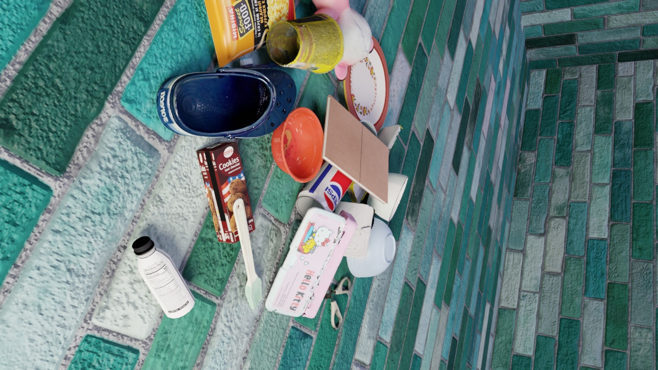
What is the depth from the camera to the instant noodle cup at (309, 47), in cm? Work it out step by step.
Edge pixels: (266, 44), (343, 44)
Physical size across the view ≈ 12.7 cm
Apparent size = 343 − 266 = 77 px
Focal length ≈ 470 px
Distance = focal length × physical size / apparent size = 470 × 12.7 / 77 = 77.5 cm
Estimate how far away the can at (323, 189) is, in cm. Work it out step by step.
Edge pixels: (339, 171), (302, 216)
Physical size across the view ≈ 11.2 cm
Apparent size = √((339 − 302)² + (216 − 171)²) = 58 px
Distance = focal length × physical size / apparent size = 470 × 11.2 / 58 = 90.8 cm
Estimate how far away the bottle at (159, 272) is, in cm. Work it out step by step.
Edge pixels: (137, 238), (184, 315)
Physical size across the view ≈ 11.3 cm
Apparent size = √((184 − 137)² + (315 − 238)²) = 90 px
Distance = focal length × physical size / apparent size = 470 × 11.3 / 90 = 59.0 cm
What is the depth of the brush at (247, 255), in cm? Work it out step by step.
Edge pixels: (240, 198), (256, 308)
Physical size across the view ≈ 16.9 cm
Apparent size = √((256 − 240)² + (308 − 198)²) = 111 px
Distance = focal length × physical size / apparent size = 470 × 16.9 / 111 = 71.6 cm
